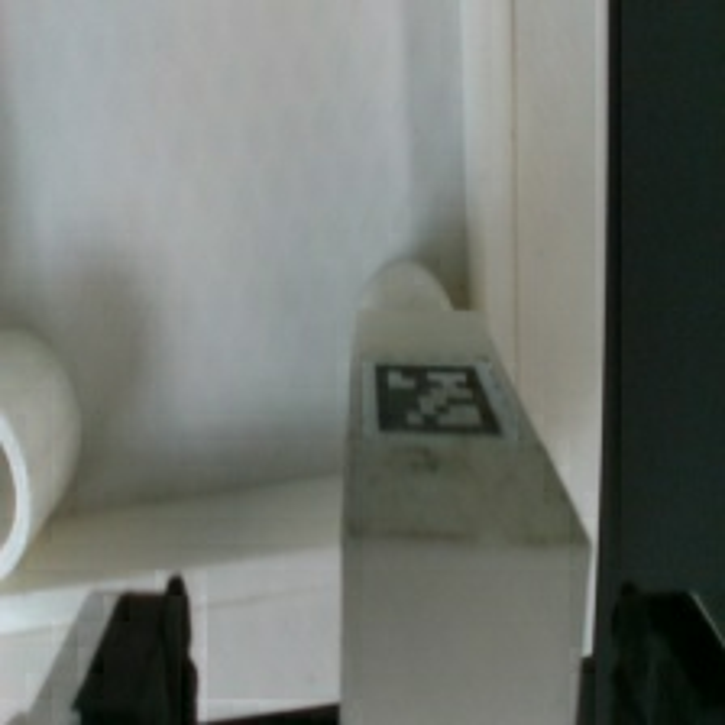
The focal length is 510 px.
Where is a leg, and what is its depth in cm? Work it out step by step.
Location: (454, 487)
Edges: (347, 516), (577, 516)
Size in the image = 577 - 347 = 230 px
Real size ~ 3.1 cm
Depth = focal length * real size / size in the image = 510 * 3.1 / 230 = 6.9 cm
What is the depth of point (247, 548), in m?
0.139
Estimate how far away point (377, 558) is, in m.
0.066
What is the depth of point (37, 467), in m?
0.136
